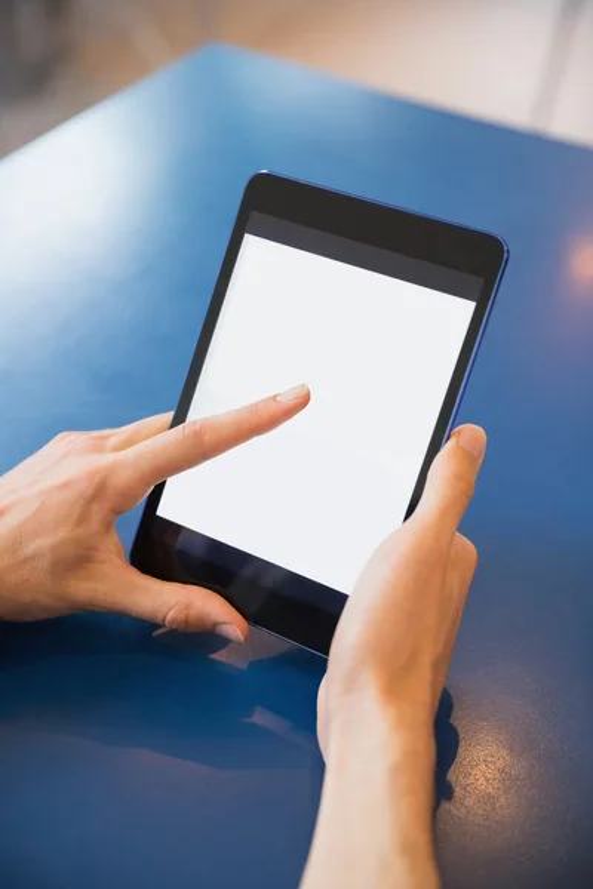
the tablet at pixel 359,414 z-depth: 51.1 cm
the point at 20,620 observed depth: 50.5 cm
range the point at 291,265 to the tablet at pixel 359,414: 7.4 cm
